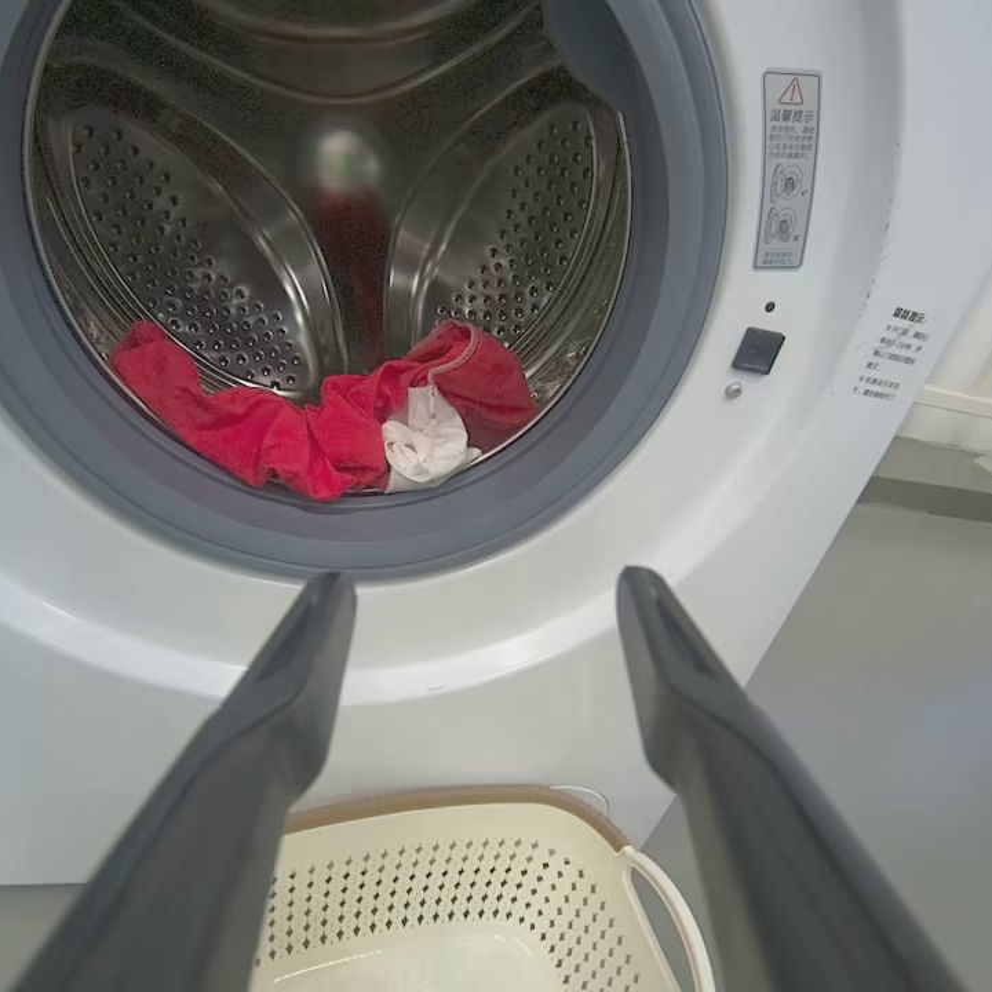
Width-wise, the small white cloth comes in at 0.050 m.
